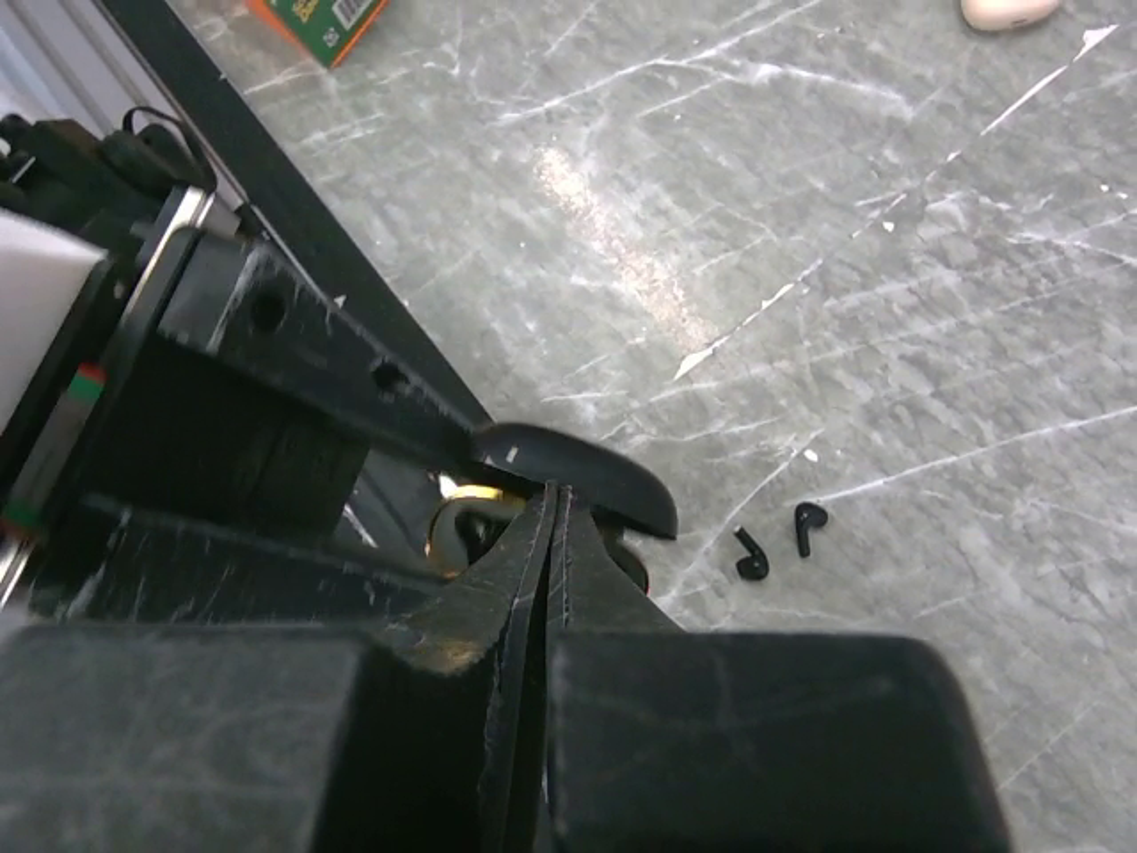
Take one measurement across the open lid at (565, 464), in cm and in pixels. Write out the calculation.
True span ≈ 5.3 cm
Opposite edges: (484, 427), (676, 516)
Span in the image = √((676 - 484)² + (516 - 427)²) = 212 px
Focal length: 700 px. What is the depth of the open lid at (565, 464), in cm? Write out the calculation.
Distance from the camera = focal length · true span / span in the image = 700 · 5.3 / 212 = 17.5 cm
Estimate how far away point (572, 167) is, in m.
0.434
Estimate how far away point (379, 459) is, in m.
0.432
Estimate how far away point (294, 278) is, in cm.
12.9
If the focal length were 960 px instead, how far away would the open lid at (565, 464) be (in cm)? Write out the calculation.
Distance from the camera = focal length · true span / span in the image = 960 · 5.3 / 212 = 24.0 cm
